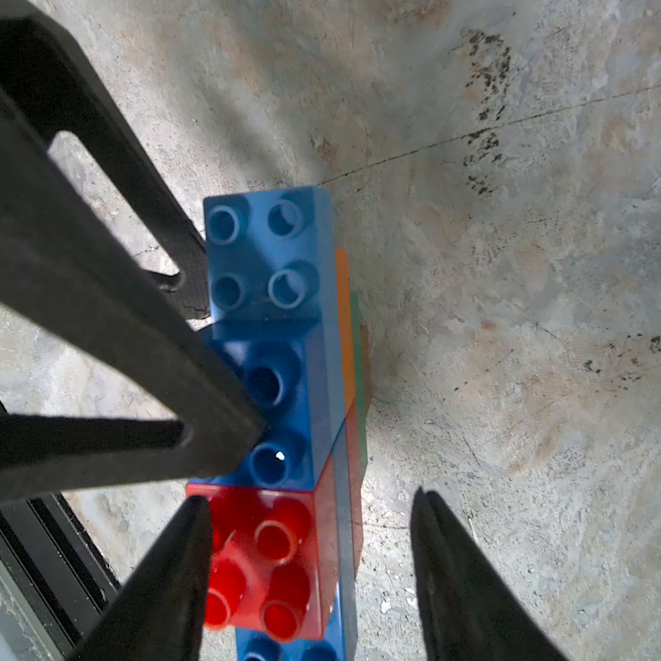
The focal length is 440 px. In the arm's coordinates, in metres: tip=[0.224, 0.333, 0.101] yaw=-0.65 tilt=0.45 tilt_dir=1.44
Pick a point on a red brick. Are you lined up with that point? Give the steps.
Red brick: at (269, 563)
Spot straight below the gripper: (303, 514)
Offset right in the picture ≈ -0.007 m
Offset up in the picture ≈ -0.010 m
Picture right, in the arm's axes = (cos(yaw), sin(yaw)) = (cos(-0.65), sin(-0.65)) = (0.796, -0.605)
Picture up, in the arm's axes = (-sin(yaw), cos(yaw)) = (0.605, 0.796)
Move = offset right × picture right + offset up × picture up = -0.007 × (0.796, -0.605) + (-0.010) × (0.605, 0.796) = (-0.012, -0.004) m
Target = tip + move = (0.224, 0.333) + (-0.012, -0.004) = (0.212, 0.329) m
Distance to move = √((-0.012)² + (-0.004)²) = 0.013 m
Lined up (within 0.02 m)? 0.013 < 0.02, so yes
